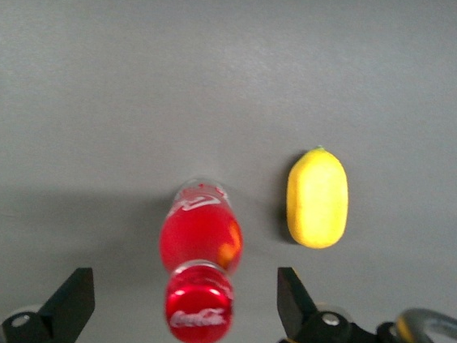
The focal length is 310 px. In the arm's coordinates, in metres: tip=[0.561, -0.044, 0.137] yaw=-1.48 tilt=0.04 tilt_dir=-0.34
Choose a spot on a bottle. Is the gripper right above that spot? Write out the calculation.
Bottle: pixel (200, 235)
Going straight down, the gripper lands at: (182, 273)
Error right in the image ≈ 0.009 m
Error up in the image ≈ 0.015 m
Image right, in the arm's axes = (cos(yaw), sin(yaw)) = (cos(-1.48), sin(-1.48)) = (0.091, -0.996)
Image up, in the arm's axes = (-sin(yaw), cos(yaw)) = (0.996, 0.091)
Move = error right * image right + error up * image up = 0.009 * (0.091, -0.996) + 0.015 * (0.996, 0.091) = (0.016, -0.008) m
Target = tip + move = (0.561, -0.044) + (0.016, -0.008) = (0.577, -0.052) m
Distance to move = sqrt(0.016^2 + (-0.008)^2) = 0.018 m
Lined up (within 0.02 m)? 0.018 < 0.02, so yes
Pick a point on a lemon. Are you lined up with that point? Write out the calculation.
Lemon: pixel (317, 195)
Going straight down, the gripper lands at: (182, 273)
Error right in the image ≈ 0.106 m
Error up in the image ≈ 0.018 m
Image right, in the arm's axes = (cos(yaw), sin(yaw)) = (cos(-1.48), sin(-1.48)) = (0.091, -0.996)
Image up, in the arm's axes = (-sin(yaw), cos(yaw)) = (0.996, 0.091)
Move = error right * image right + error up * image up = 0.106 * (0.091, -0.996) + 0.018 * (0.996, 0.091) = (0.028, -0.104) m
Target = tip + move = (0.561, -0.044) + (0.028, -0.104) = (0.589, -0.148) m
Distance to move = sqrt(0.028^2 + (-0.104)^2) = 0.108 m
Lined up (within 0.02 m)? 0.108 >= 0.02, so no
